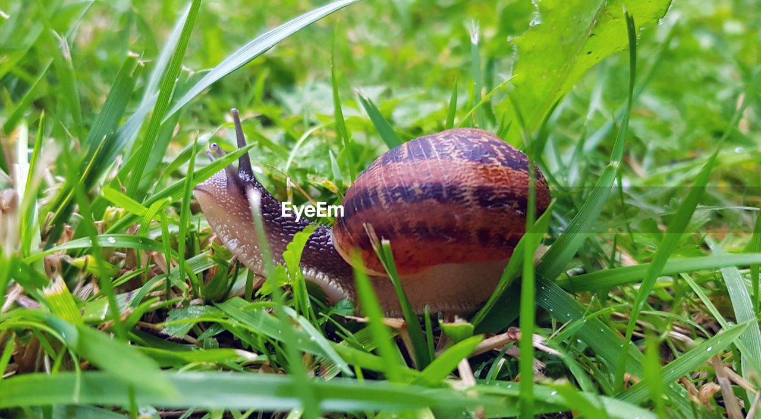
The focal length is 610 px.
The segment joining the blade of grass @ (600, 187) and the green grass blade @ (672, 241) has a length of 1.9 centimetres.
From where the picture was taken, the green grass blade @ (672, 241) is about 8.2 centimetres away.
